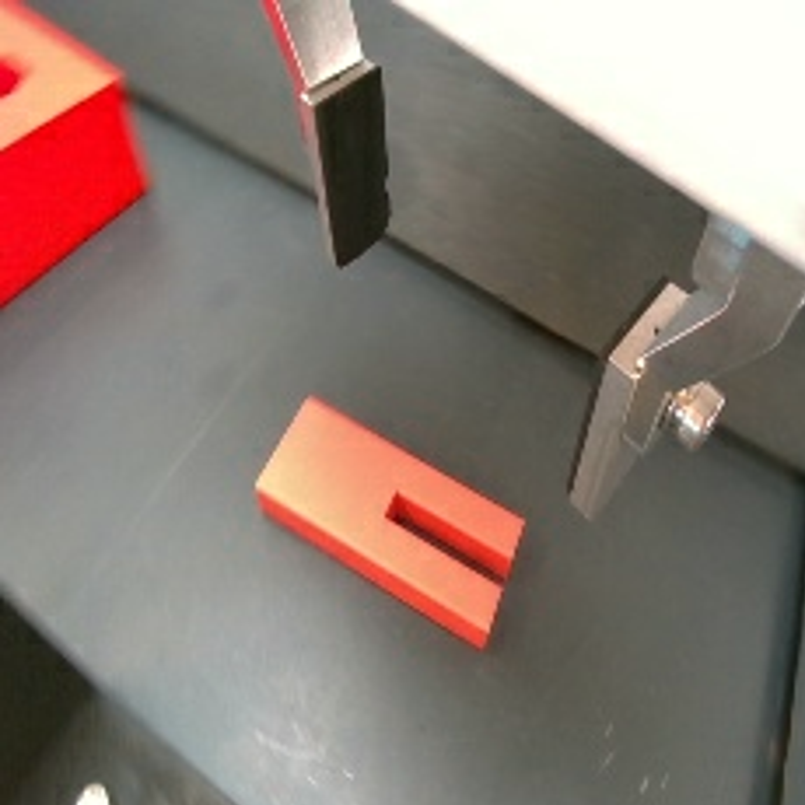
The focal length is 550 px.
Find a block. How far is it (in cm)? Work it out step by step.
Position in the image: (435, 547)
Edges: (279, 451), (501, 584)
Size in the image = √((501 - 279)² + (584 - 451)²) = 259 px
Actual size ≈ 9.9 cm
Depth = focal length · actual size / size in the image = 550 · 9.9 / 259 = 21.0 cm
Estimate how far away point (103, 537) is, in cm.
21.7
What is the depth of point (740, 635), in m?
0.22
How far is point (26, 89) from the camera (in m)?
0.26
